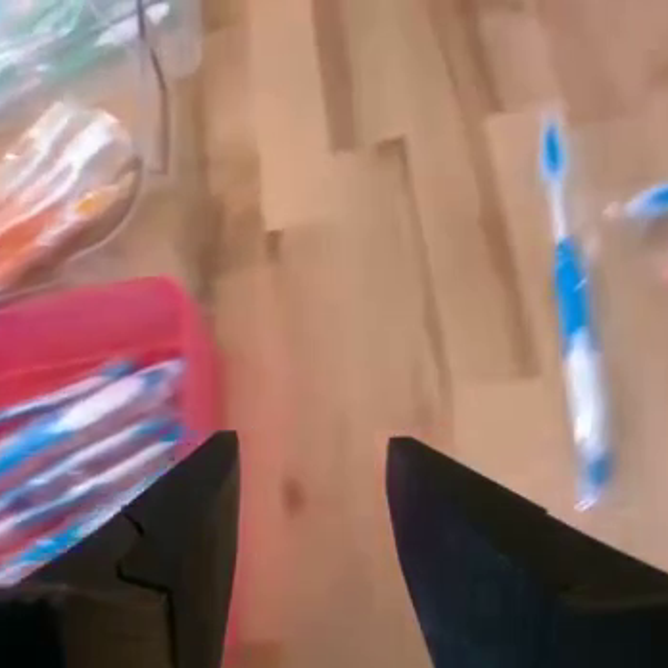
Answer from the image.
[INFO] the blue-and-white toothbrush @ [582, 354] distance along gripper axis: 174 mm
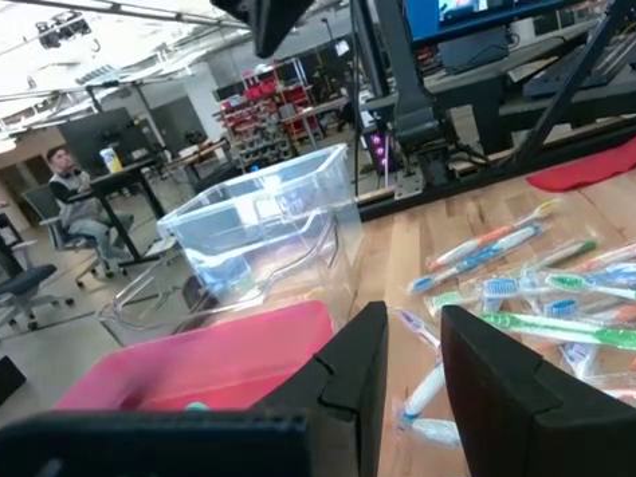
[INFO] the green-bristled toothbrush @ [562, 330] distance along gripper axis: 153 mm
